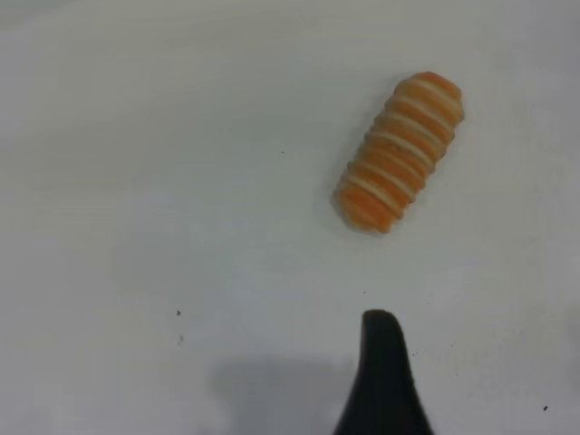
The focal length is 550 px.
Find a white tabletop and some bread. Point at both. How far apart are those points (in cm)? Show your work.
White tabletop: at (136, 181), depth: about 48.6 cm
Bread: at (399, 152), depth: about 44.3 cm
Offset across the image: about 22.3 cm
Depth offset = 48.6 - 44.3 = 4.3 cm
Total distance = sqrt(offset across the image^2 + depth offset^2) = sqrt(22.3^2 + 4.3^2) = 22.7 cm
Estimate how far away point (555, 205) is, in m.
0.470
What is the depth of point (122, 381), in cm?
44.3
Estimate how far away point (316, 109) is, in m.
0.500
